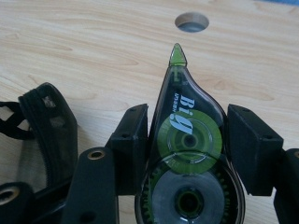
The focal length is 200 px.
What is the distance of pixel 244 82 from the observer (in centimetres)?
22.4

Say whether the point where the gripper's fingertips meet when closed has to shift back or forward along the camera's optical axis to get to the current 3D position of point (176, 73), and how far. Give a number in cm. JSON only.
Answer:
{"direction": "back", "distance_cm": 1.8}

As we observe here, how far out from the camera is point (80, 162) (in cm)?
6.5

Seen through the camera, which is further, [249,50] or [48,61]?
[48,61]

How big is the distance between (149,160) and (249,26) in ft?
0.91

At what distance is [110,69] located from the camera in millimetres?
258

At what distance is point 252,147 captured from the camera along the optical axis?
0.07 metres

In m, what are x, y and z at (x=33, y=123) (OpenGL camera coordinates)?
(-0.079, -0.008, -0.148)

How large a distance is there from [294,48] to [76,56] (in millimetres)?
284

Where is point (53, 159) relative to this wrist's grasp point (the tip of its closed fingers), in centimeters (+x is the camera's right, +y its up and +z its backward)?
(-8.3, -2.6, -3.2)

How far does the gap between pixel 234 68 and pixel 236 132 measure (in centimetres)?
17.7

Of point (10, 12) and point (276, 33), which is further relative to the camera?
point (10, 12)

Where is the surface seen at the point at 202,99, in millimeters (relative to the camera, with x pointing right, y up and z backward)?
(23, 5, -87)

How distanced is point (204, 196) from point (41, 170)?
6.80 inches

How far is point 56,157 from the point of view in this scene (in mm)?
145

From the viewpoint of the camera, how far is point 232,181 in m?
0.07

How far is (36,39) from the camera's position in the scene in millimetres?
306

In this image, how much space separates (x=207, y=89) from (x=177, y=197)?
17.0 cm

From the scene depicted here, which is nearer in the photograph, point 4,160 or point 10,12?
point 4,160

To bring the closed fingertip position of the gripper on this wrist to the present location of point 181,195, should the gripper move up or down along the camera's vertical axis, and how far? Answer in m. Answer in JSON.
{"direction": "down", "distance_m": 0.025}

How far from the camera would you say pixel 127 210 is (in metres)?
0.17

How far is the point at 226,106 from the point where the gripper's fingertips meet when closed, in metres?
0.12

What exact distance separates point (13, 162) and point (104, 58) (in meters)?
0.15

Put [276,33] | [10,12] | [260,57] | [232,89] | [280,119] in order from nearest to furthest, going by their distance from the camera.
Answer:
[280,119] → [232,89] → [260,57] → [276,33] → [10,12]

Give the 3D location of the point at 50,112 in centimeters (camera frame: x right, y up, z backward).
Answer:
(-7.3, 0.0, -15.7)

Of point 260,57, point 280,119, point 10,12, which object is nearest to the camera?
point 280,119

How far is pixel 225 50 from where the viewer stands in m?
0.26
